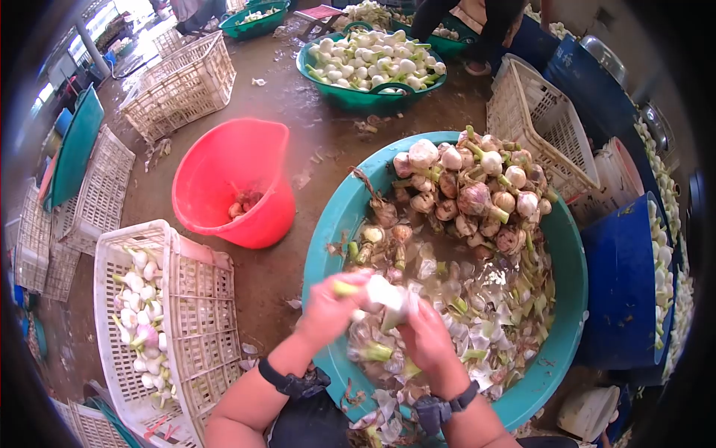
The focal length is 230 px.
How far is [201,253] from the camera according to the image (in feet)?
1.427

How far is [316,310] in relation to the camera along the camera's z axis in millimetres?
280

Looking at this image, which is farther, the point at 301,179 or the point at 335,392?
the point at 301,179

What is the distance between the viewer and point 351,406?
30.4 centimetres

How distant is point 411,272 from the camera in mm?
505

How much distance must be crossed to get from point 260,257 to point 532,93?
4.290 feet

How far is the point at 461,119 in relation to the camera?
0.823m

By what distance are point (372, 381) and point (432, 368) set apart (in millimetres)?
225

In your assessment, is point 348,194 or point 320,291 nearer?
point 320,291

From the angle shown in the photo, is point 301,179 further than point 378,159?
Yes

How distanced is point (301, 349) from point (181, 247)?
312mm

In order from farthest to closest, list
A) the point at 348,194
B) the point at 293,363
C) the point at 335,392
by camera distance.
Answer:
the point at 348,194
the point at 335,392
the point at 293,363

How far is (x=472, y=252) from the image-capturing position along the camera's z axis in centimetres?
50.8

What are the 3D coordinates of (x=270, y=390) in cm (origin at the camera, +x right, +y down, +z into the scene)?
(-11.3, 22.1, 23.6)

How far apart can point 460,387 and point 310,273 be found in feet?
0.990

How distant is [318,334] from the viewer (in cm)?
27.3

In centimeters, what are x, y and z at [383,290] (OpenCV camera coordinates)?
(4.3, 9.3, 32.4)

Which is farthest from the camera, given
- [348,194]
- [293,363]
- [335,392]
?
[348,194]

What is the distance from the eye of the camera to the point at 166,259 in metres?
0.305

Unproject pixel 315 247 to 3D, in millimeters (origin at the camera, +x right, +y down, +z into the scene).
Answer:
(-68, 37, 397)

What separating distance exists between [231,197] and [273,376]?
0.539 m

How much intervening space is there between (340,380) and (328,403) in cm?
4.8

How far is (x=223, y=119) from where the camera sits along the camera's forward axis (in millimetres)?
813
